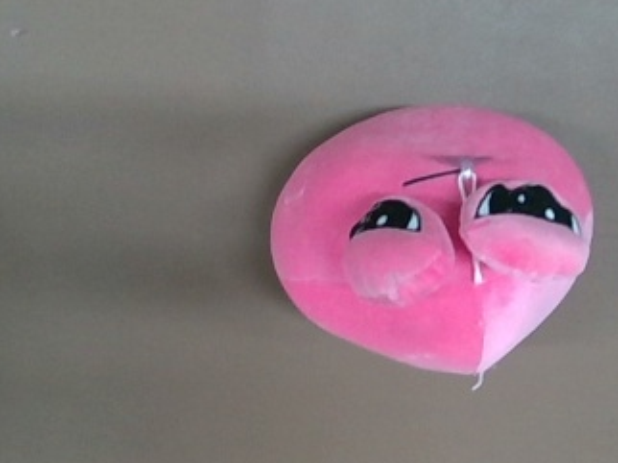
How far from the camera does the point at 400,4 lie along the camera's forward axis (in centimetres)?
46.9

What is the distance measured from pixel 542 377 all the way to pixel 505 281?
19.6 centimetres

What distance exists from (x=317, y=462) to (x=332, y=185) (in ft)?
0.82

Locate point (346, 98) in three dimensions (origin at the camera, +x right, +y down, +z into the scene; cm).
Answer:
(2.5, -8.5, 48.5)

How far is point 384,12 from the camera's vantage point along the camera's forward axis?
0.47 meters

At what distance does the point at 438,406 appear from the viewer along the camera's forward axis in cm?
53.4

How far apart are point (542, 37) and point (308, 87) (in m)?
0.15

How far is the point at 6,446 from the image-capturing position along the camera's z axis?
1.840 feet

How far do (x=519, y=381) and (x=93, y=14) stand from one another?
1.244 ft

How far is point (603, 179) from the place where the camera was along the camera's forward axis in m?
0.49

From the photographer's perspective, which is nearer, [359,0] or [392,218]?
[392,218]

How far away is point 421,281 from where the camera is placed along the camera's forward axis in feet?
1.03

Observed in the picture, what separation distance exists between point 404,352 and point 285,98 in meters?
0.18

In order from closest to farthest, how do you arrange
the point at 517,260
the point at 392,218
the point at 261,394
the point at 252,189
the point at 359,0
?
the point at 517,260
the point at 392,218
the point at 359,0
the point at 252,189
the point at 261,394

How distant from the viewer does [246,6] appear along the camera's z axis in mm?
475

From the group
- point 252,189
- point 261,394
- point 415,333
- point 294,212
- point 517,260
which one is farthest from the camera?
point 261,394

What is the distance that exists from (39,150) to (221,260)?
13.8 cm

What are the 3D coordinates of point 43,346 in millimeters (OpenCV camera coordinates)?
(-187, 82, 540)

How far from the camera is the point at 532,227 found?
0.32m

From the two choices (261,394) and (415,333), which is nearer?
(415,333)

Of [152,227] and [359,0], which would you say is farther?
[152,227]

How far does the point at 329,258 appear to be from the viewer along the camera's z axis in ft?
1.28

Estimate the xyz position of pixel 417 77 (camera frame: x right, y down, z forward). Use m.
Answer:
(0.071, -0.099, 0.479)
